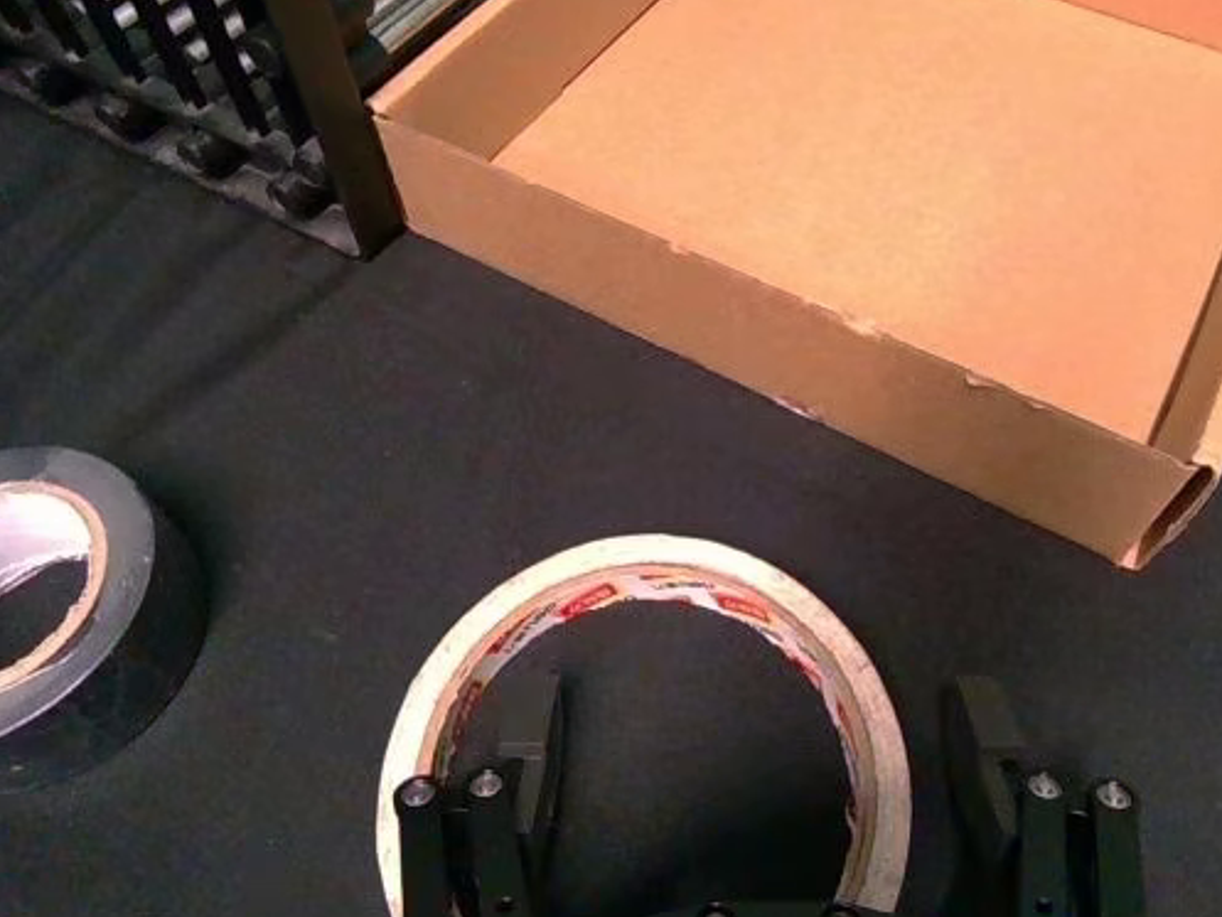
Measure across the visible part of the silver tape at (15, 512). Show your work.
Real size ≈ 6.0 cm
Edges: (67, 451), (67, 775)
Apparent size = 775 - 451 = 324 px
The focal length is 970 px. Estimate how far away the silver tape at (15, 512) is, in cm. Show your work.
Depth = focal length · real size / apparent size = 970 · 6.0 / 324 = 18.0 cm
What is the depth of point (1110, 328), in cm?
23.9
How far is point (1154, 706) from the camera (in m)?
0.18
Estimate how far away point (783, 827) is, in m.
0.17
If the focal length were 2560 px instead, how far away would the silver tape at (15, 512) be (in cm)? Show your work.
Depth = focal length · real size / apparent size = 2560 · 6.0 / 324 = 47.4 cm
